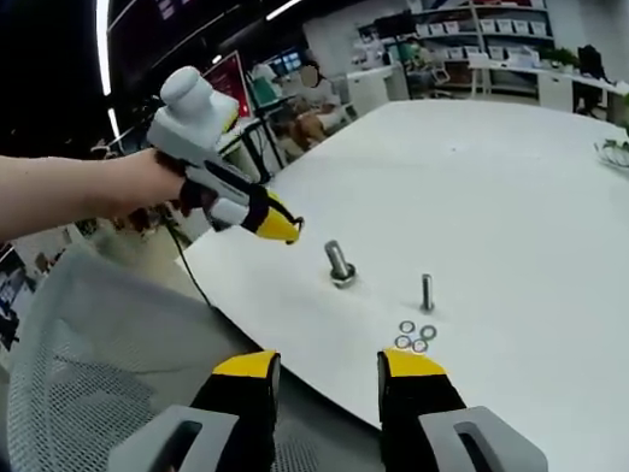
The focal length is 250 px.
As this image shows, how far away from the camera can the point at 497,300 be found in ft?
0.784

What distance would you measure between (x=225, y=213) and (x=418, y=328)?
0.237m

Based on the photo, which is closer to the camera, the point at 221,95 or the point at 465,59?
the point at 221,95

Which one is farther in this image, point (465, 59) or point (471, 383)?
point (465, 59)

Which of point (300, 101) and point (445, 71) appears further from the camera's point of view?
point (445, 71)

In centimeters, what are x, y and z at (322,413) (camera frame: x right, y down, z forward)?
(0.8, 18.5, 21.9)

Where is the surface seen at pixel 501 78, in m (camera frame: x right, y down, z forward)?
(3.323, -2.837, 2.948)

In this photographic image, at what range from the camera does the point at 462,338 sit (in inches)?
8.90

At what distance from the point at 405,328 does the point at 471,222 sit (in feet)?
0.694

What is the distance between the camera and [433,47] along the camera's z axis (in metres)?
3.655

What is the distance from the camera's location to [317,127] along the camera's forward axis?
239.7 cm

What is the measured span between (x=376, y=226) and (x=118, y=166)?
1.248 feet

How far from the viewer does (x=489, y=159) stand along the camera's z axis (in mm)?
463

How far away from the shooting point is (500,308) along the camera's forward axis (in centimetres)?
22.9

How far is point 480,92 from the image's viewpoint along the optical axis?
10.867 ft

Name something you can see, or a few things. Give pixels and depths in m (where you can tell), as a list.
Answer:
- thick stud [337,263]: 0.329 m
- grey mesh chair [94,399]

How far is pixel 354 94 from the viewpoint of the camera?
2.978 meters

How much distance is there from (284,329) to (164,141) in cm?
26.7
